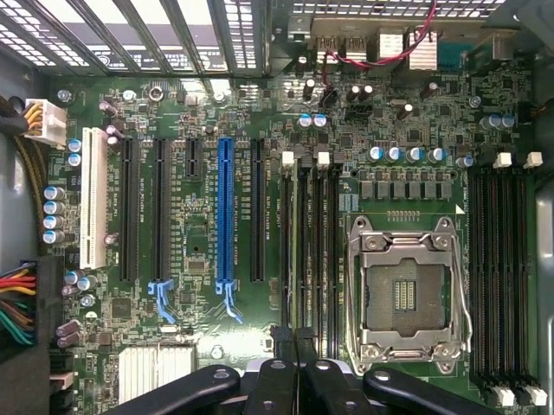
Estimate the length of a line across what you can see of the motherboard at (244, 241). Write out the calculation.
Real span ≈ 31.8 cm
Edge pixels: (50, 245), (530, 236)
Apparent span = √((530 − 50)² + (245 − 236)²) = 480 px
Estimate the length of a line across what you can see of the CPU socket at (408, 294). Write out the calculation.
Real span ≈ 8.4 cm
Edge pixels: (408, 232), (409, 361)
Apparent span = √((409 − 408)² + (361 − 232)²) = 129 px
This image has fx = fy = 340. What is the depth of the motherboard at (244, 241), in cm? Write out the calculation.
Depth = focal length × real span / apparent span = 340 × 31.8 / 480 = 22.5 cm
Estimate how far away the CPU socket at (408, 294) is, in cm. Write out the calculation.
Depth = focal length × real span / apparent span = 340 × 8.4 / 129 = 22.1 cm
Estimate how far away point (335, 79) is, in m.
0.227
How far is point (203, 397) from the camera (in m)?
0.081
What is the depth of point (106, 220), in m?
0.220
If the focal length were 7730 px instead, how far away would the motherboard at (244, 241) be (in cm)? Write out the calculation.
Depth = focal length × real span / apparent span = 7730 × 31.8 / 480 = 512.1 cm
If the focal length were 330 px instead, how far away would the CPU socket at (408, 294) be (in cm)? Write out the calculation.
Depth = focal length × real span / apparent span = 330 × 8.4 / 129 = 21.5 cm
